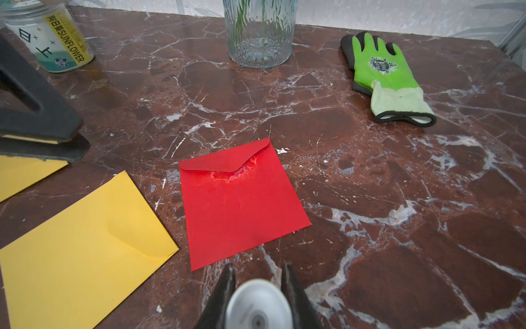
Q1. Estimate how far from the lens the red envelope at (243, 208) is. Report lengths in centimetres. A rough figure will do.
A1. Approximately 18 cm.

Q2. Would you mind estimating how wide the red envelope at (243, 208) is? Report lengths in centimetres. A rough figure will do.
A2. Approximately 11 cm.

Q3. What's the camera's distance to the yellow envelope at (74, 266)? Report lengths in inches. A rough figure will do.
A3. The camera is 6 in from the yellow envelope at (74, 266).

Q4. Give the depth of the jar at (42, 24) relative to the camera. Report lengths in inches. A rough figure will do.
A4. It's about 11 in away.

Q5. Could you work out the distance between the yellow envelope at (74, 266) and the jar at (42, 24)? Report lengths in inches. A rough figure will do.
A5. The distance is about 14 in.

